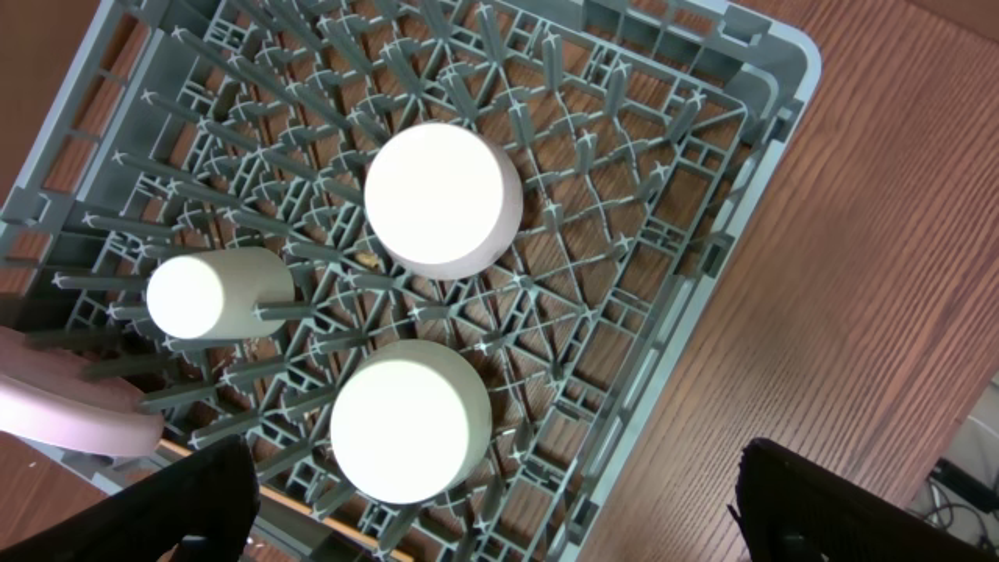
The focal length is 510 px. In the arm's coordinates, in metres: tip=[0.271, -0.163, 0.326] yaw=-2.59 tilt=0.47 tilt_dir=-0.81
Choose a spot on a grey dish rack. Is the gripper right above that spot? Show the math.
Grey dish rack: pixel (640, 99)
Going straight down, the gripper lands at: (536, 332)
Gap right in the picture ≈ 0.084 m
Gap up in the picture ≈ 0.195 m
Picture right, in the arm's axes = (cos(yaw), sin(yaw)) = (cos(-2.59), sin(-2.59)) = (-0.852, -0.524)
Picture up, in the arm's axes = (-sin(yaw), cos(yaw)) = (0.524, -0.852)
Move = gap right × picture right + gap up × picture up = 0.084 × (-0.852, -0.524) + 0.195 × (0.524, -0.852) = (0.031, -0.210) m
Goal = tip + move = (0.271, -0.163) + (0.031, -0.210) = (0.302, -0.373) m
Length of the move = √(0.031² + (-0.210)²) = 0.212 m
Lined up (within 0.02 m)? 0.212 ≥ 0.02, so no
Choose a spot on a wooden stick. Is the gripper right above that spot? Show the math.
Wooden stick: pixel (272, 494)
Going straight down, the gripper lands at: (536, 332)
Gap right in the picture ≈ -0.216 m
Gap up in the picture ≈ -0.135 m
Picture right, in the arm's axes = (cos(yaw), sin(yaw)) = (cos(-2.59), sin(-2.59)) = (-0.852, -0.524)
Picture up, in the arm's axes = (-sin(yaw), cos(yaw)) = (0.524, -0.852)
Move = gap right × picture right + gap up × picture up = -0.216 × (-0.852, -0.524) + (-0.135) × (0.524, -0.852) = (0.113, 0.228) m
Goal = tip + move = (0.271, -0.163) + (0.113, 0.228) = (0.384, 0.065) m
Length of the move = √(0.113² + 0.228²) = 0.254 m
Lined up (within 0.02 m)? 0.254 ≥ 0.02, so no
